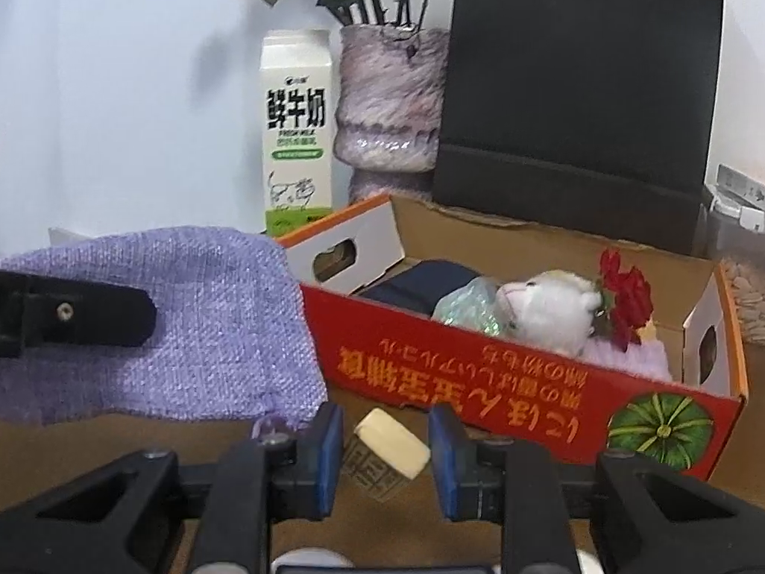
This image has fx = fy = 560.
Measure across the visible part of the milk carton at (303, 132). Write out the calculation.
Actual size ≈ 6.8 cm
Endpoints: (264, 133), (333, 132)
Size in the image = sqrt((333 - 264)^2 + (133 - 132)^2) = 69 px
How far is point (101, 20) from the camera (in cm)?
82.0
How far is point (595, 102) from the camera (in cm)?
43.0
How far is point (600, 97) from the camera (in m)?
0.425
